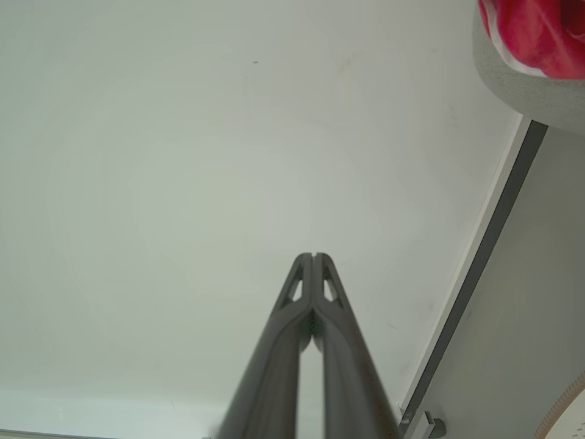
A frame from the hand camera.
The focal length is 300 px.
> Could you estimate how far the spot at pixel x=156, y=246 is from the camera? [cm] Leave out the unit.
71.3
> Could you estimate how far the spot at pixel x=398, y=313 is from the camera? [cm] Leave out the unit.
78.5
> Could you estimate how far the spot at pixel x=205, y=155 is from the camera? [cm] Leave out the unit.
61.7
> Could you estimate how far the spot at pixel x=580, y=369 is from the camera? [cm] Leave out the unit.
43.2
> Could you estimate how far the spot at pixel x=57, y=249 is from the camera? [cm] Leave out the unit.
72.2
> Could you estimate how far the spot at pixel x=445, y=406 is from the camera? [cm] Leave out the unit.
79.9
